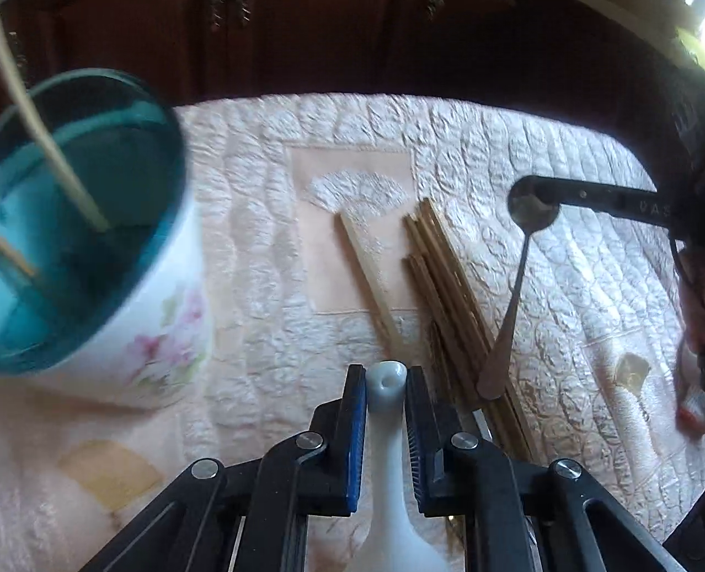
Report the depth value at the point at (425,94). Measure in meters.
roughly 0.760 m
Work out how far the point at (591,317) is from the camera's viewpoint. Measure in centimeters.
roughly 23.3 cm
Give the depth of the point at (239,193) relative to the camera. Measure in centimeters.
roughly 22.8 cm
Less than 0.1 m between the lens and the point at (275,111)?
no
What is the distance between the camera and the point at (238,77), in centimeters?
roughly 56.2 cm
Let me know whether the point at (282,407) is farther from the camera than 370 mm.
no
